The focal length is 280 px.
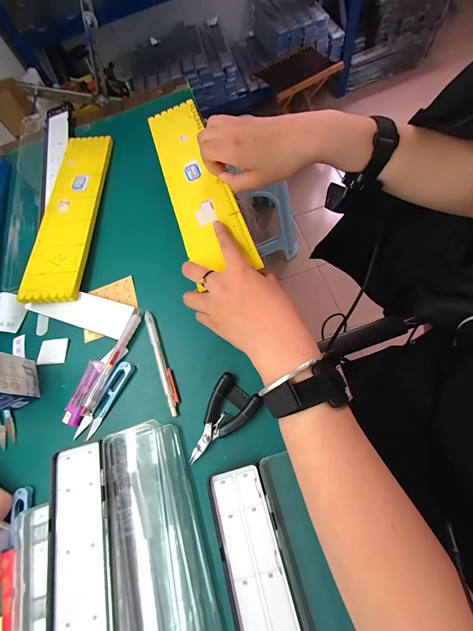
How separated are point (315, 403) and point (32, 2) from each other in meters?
2.20

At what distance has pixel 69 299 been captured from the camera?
38.8 cm

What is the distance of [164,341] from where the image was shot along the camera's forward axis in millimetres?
356

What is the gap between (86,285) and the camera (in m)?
0.41

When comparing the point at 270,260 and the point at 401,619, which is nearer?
the point at 401,619

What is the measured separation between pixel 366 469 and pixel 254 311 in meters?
0.15

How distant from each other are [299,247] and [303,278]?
0.15 m

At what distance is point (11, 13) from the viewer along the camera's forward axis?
3.527ft

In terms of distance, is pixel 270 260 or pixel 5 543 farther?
pixel 270 260

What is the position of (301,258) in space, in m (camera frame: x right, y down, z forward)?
(0.300, -0.264, 1.281)

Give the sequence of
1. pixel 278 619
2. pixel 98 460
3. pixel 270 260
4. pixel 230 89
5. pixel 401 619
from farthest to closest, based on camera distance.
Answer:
pixel 230 89 > pixel 270 260 > pixel 98 460 > pixel 278 619 > pixel 401 619

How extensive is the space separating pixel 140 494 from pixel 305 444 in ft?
0.63

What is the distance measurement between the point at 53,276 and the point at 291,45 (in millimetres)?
1746

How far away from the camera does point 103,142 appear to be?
1.710ft

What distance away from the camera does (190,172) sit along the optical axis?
39.2 centimetres

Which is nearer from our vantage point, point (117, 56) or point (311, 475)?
point (311, 475)

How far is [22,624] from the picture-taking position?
10.16 inches

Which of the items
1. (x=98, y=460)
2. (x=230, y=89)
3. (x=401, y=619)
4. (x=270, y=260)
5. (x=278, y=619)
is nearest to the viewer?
(x=401, y=619)

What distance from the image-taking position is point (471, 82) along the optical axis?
202mm

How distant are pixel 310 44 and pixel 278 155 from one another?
1.70 metres

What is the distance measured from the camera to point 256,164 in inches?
12.37

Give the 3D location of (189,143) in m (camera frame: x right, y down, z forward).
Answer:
(-0.071, -0.261, 0.417)

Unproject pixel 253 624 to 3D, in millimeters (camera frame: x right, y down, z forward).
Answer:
(15, 263, 235)
